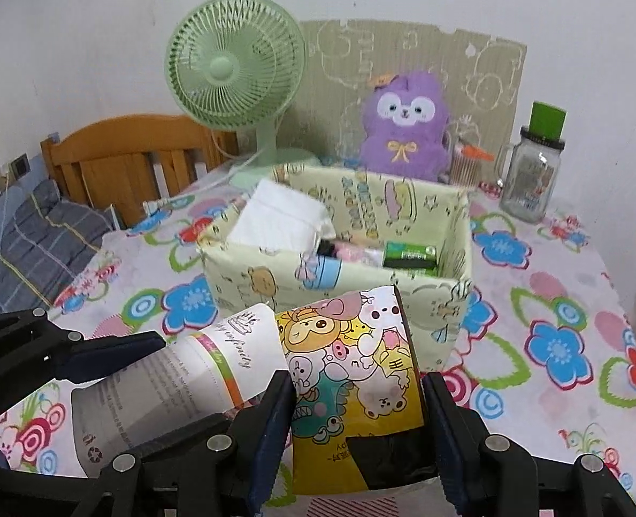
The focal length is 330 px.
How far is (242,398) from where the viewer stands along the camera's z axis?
0.424 ft

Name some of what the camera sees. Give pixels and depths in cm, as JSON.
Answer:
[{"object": "fabric storage box", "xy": [338, 272], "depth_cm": 20.4}, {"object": "lidded jar", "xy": [530, 170], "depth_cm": 40.0}, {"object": "table", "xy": [564, 411], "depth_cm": 19.5}, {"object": "small packet", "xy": [410, 255], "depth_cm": 31.3}, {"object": "pale green fan", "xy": [234, 69], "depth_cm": 38.6}, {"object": "white cloth", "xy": [546, 348], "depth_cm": 25.1}]

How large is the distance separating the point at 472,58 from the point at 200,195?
52.8cm

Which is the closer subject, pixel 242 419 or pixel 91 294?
pixel 242 419

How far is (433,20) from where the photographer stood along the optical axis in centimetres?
43.6

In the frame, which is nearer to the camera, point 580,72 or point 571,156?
point 580,72

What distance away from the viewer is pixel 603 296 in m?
0.30

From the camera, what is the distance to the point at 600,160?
43.3 centimetres

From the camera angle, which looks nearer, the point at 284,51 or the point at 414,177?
the point at 284,51

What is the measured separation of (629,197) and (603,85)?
23.8 centimetres

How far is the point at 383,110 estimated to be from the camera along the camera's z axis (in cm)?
48.6

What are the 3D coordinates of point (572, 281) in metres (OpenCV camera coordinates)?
(0.318, 0.020, 0.326)

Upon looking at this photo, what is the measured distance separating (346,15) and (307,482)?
65.4 cm

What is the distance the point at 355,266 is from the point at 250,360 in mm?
94

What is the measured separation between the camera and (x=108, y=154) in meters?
0.83

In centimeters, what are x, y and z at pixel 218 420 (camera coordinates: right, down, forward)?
(-4.0, 6.0, 11.2)

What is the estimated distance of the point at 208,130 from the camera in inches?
26.40

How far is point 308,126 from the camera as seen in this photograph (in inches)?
25.29
